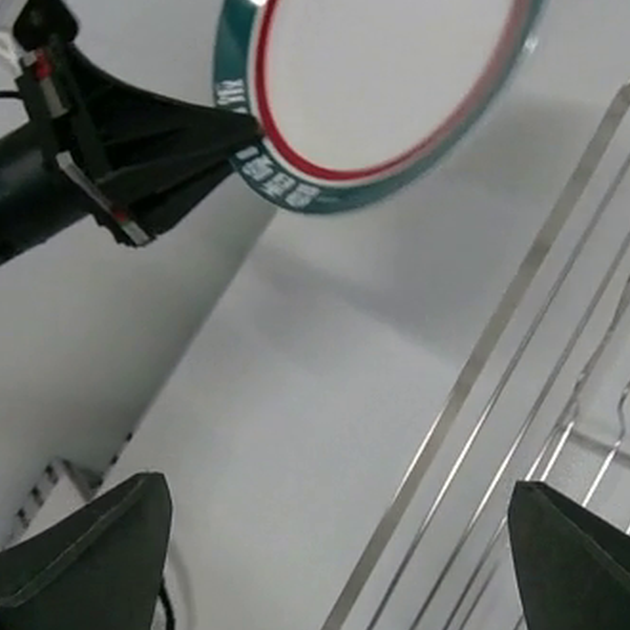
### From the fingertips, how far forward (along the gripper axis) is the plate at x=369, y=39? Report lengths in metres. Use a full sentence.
In the gripper's forward direction, the gap from the tips to the plate at x=369, y=39 measures 0.281 metres.

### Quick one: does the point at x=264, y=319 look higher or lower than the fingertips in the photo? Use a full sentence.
The point at x=264, y=319 is higher in the photo.

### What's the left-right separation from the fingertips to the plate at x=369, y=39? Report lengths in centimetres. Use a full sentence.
Lining my fingers up with the plate at x=369, y=39 takes a sideways move of 1.6 centimetres right.

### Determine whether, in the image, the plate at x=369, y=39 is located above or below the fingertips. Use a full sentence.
The plate at x=369, y=39 appears above the fingertips in the image.

